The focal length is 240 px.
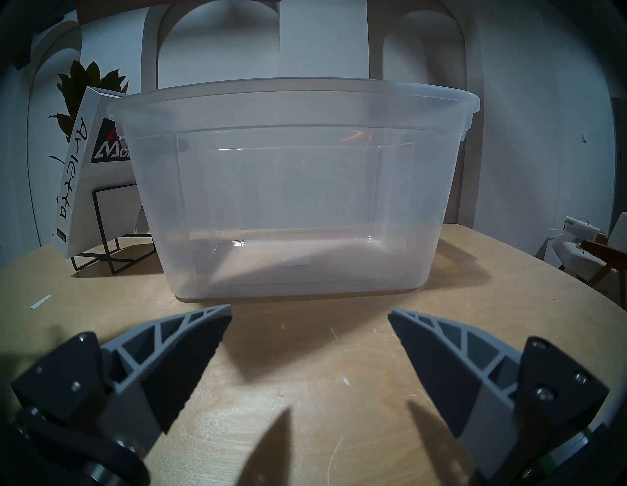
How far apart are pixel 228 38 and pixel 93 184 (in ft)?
5.00

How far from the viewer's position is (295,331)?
23.2 cm

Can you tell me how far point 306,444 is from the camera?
12.8cm

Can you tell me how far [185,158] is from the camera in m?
0.22

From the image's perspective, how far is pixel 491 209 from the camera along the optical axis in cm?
153.7

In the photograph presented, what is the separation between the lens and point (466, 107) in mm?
206

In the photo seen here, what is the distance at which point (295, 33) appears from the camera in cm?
115.1

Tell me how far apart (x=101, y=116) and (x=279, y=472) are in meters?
0.42

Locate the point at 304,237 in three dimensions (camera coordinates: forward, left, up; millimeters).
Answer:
(258, 6, 5)

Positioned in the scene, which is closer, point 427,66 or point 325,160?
point 325,160

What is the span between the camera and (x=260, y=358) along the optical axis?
0.650 feet

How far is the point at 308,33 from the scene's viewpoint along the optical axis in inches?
45.53

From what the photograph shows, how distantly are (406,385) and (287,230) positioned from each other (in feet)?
0.58

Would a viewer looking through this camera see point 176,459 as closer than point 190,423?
Yes

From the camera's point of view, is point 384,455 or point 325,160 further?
point 325,160

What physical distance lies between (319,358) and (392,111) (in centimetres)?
22.9

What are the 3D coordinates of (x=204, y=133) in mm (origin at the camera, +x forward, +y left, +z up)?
(210, 98, 100)

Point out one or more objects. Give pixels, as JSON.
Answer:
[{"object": "black wire book stand", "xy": [104, 234]}]
